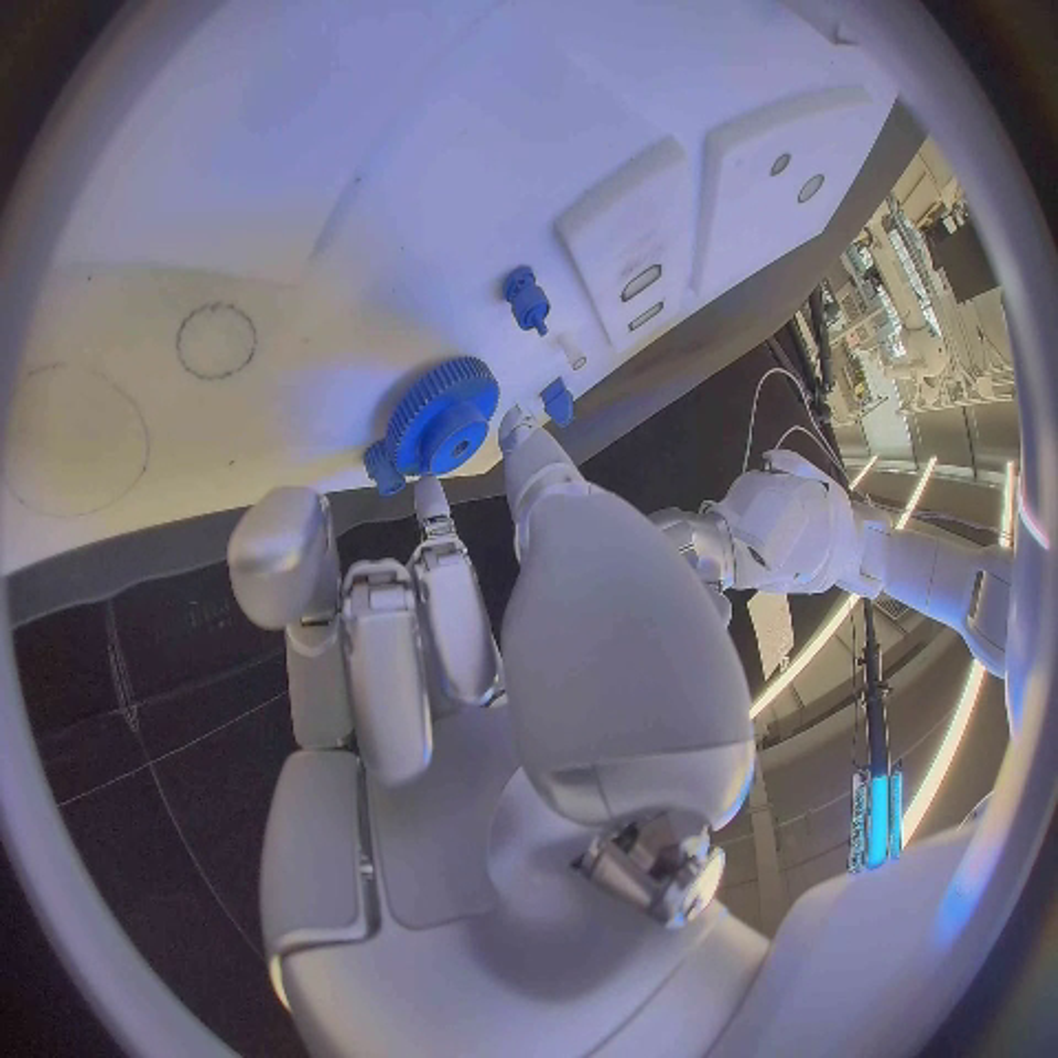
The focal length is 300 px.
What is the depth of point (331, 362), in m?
0.086
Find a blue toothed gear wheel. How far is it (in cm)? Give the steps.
Pixel: (450, 417)
Endpoints: (395, 468), (490, 373)
Size in pixels = √((490 - 395)² + (468 - 373)²) = 134 px
Real size ≈ 6.0 cm
Distance = focal length · real size / size in pixels = 300 · 6.0 / 134 = 13.4 cm
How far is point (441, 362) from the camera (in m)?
0.124
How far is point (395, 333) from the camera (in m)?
0.094
